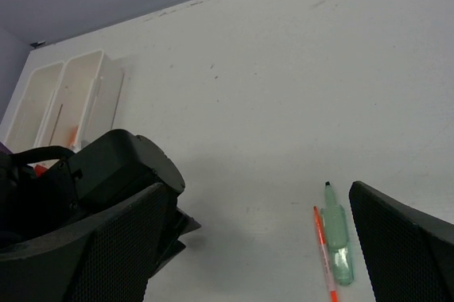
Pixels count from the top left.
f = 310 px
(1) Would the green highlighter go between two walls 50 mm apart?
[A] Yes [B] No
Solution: A
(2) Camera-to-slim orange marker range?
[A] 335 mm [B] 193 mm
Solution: A
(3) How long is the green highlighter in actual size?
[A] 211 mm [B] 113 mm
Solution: B
